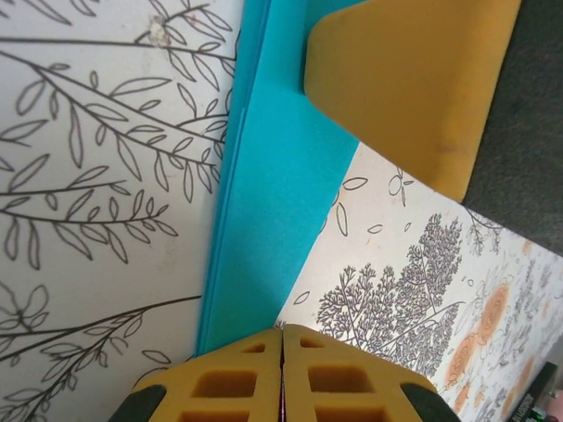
- If you stretched a string from the point at (252,133) straight to the point at (162,244), how long would it be?
- 2.8cm.
- Depth of the point at (162,244) from the viewer?
- 6.7cm.
- Find the distance between the point at (252,133) and the camera.
- 7.3cm.
- How far does the camera sit from the point at (218,304)?
- 7.8cm.
- Does the point at (167,300) lie farther from the camera than the point at (453,236)? Return a boolean.
- False
